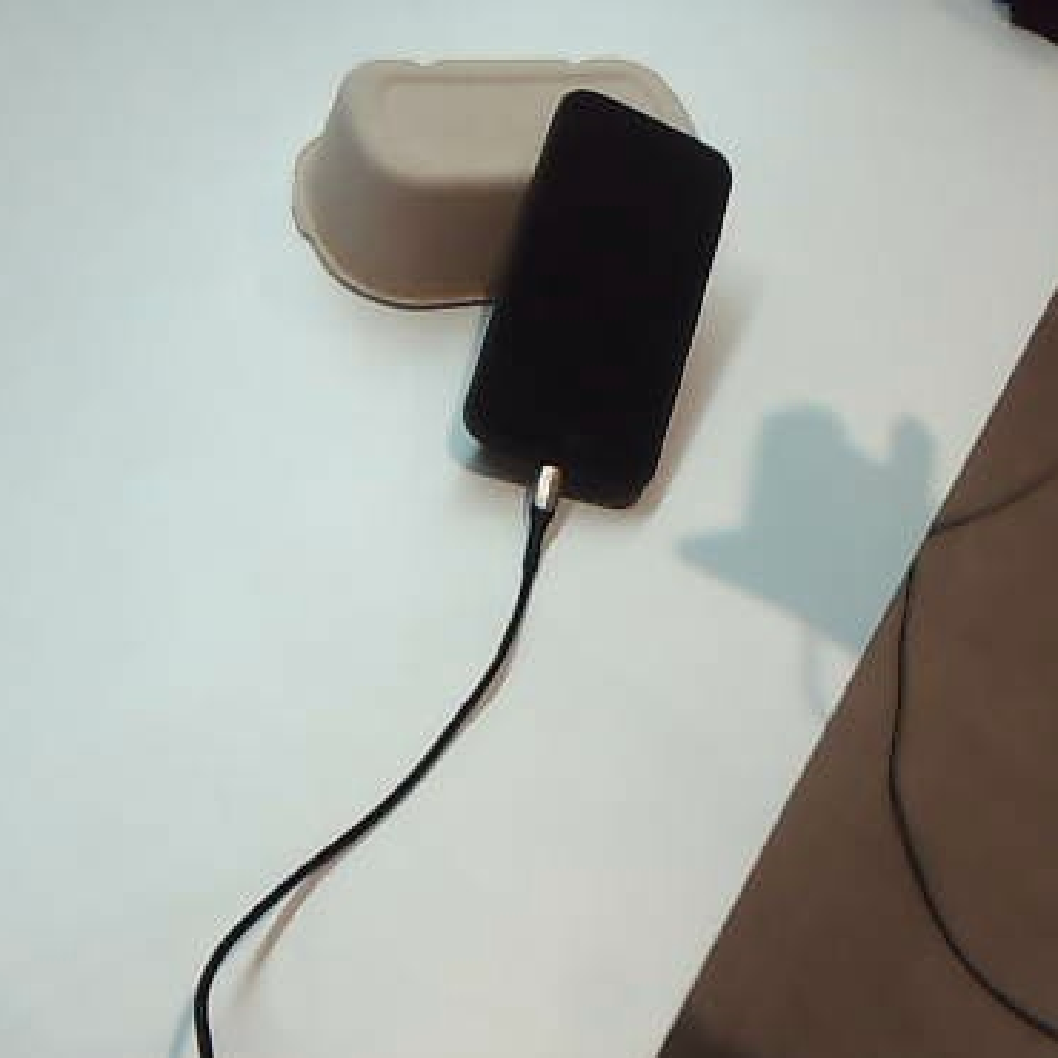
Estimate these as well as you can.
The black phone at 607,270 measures 8.0 centimeters across.
